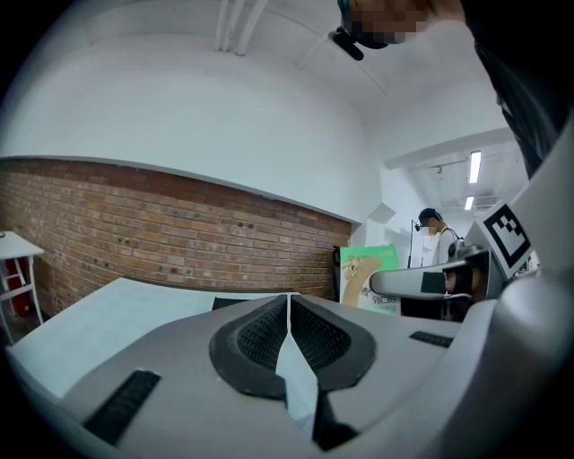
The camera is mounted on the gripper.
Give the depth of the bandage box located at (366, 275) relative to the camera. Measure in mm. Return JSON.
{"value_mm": 144}
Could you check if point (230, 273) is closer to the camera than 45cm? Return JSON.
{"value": false}
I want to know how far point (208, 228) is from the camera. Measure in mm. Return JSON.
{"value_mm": 768}
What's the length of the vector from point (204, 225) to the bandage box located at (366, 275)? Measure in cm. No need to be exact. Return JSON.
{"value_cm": 87}
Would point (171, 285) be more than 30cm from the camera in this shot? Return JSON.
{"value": true}
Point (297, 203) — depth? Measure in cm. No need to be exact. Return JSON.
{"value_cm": 98}
